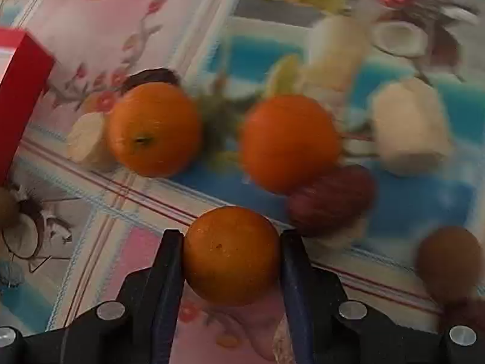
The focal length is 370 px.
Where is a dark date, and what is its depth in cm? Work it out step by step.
Pixel: (330, 199)
Edges: (293, 225), (374, 179)
Size in the image = sqrt((374 - 293)^2 + (225 - 179)^2) = 93 px
Actual size ≈ 2.8 cm
Distance from the camera = focal length * actual size / size in the image = 370 * 2.8 / 93 = 11.1 cm
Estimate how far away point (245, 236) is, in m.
0.106
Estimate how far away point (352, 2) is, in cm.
15.5
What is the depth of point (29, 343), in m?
0.068
